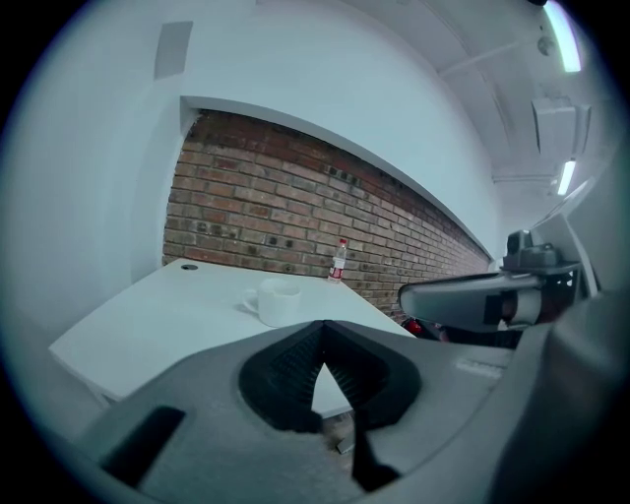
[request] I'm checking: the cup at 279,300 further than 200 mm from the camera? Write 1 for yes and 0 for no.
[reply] 1
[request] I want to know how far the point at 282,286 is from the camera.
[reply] Approximately 368 mm.
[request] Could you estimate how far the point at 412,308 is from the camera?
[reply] Approximately 98 mm.
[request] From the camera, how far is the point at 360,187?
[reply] Approximately 780 mm.
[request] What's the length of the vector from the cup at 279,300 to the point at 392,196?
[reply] Approximately 934 mm.
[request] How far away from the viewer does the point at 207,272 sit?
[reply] Approximately 482 mm.
